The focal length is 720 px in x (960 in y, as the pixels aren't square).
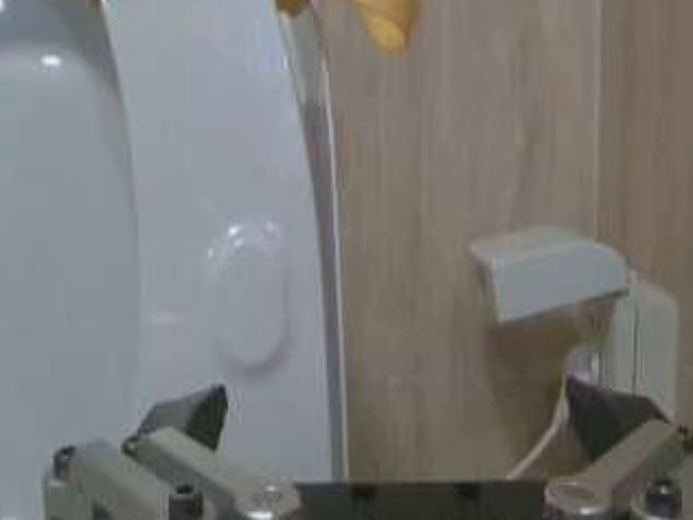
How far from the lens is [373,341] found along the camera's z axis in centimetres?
64.6

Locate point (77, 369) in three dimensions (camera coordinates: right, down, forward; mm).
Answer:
(-141, 42, 379)

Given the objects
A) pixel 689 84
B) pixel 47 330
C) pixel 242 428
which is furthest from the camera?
pixel 689 84

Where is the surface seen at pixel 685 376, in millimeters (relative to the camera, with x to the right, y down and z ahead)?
(288, 73, 592)

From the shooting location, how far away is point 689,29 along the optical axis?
22.50 inches

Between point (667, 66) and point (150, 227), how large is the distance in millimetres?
490

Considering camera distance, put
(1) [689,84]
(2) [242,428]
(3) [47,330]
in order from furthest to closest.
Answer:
(1) [689,84] > (3) [47,330] > (2) [242,428]

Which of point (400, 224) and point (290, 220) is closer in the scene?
point (290, 220)

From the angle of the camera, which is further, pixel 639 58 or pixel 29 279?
pixel 639 58

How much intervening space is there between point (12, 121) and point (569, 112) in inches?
18.44

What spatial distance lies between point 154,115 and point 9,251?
126 millimetres

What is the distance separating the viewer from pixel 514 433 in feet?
2.11

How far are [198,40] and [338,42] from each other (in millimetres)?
345

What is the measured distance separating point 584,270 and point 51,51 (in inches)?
16.27

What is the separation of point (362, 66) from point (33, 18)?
31.8 cm

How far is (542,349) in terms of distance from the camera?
647 millimetres

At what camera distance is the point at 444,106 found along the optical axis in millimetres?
640

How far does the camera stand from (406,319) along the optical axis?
25.36 inches

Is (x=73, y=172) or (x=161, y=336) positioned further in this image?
(x=73, y=172)

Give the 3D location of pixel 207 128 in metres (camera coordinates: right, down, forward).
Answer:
(-0.061, -0.044, 0.310)

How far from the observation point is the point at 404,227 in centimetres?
64.4

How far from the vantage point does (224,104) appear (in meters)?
0.31

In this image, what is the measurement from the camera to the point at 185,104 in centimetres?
31.1
